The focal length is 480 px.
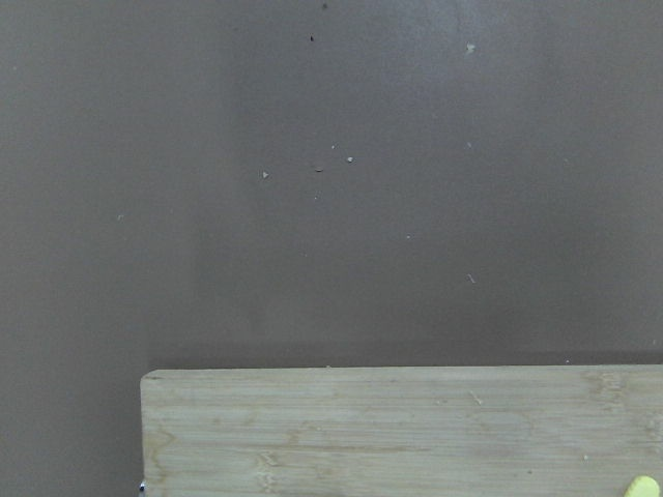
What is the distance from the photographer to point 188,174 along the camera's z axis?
0.29 m

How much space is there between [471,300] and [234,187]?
0.495 feet

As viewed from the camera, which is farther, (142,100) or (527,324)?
(142,100)

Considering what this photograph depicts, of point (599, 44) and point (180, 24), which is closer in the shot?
point (599, 44)

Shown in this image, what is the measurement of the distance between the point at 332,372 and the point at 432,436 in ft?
0.20

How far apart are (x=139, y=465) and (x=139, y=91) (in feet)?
0.75

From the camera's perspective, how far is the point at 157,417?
26.9 cm

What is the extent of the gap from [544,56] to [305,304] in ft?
0.62

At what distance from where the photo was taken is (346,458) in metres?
0.25

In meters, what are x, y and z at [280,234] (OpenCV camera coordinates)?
(-0.031, -0.007, 0.280)

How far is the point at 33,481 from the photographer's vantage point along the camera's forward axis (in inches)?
11.89

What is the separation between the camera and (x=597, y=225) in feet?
0.83

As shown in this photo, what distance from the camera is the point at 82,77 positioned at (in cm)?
30.1

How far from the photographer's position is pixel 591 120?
0.26m

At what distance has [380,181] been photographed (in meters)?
0.27

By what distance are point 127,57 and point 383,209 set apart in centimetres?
18.5

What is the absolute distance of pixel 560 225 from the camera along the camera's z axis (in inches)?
10.09

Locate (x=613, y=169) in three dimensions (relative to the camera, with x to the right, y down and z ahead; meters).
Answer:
(0.148, -0.041, 0.252)

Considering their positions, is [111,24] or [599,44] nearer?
[599,44]

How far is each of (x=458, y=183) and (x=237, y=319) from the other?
0.489 ft

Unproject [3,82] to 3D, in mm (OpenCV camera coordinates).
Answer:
(-214, -107, 310)
